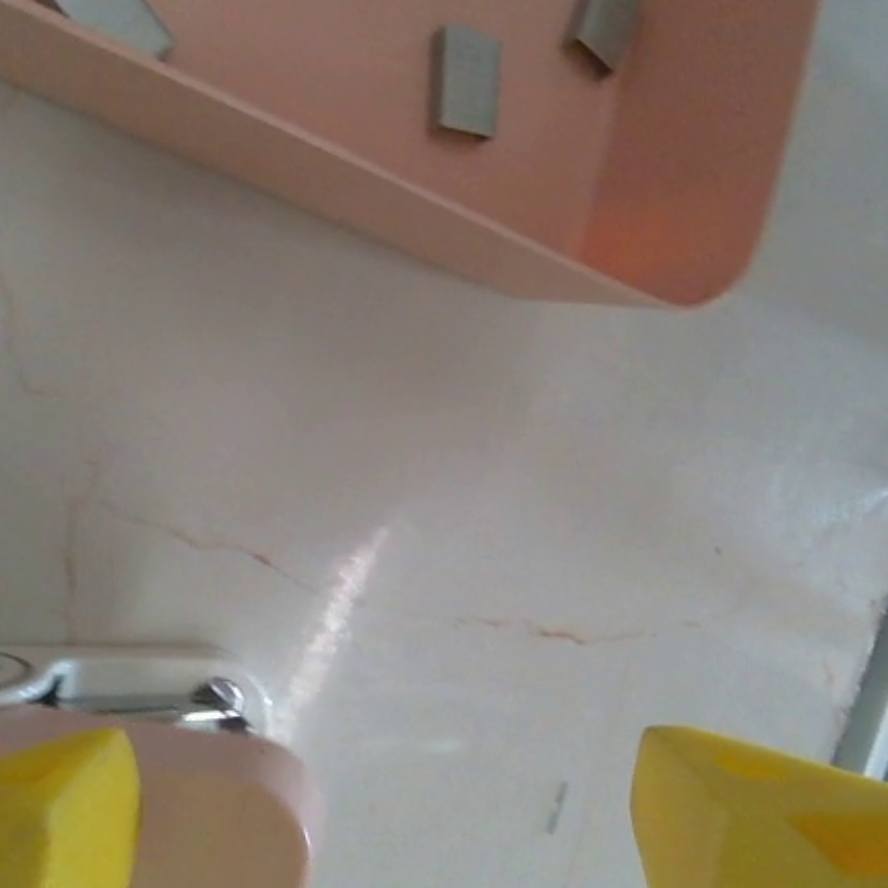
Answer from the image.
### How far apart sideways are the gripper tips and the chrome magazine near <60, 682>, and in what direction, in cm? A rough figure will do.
Left: 5 centimeters

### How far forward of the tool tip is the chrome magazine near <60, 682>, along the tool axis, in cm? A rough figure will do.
3 centimeters

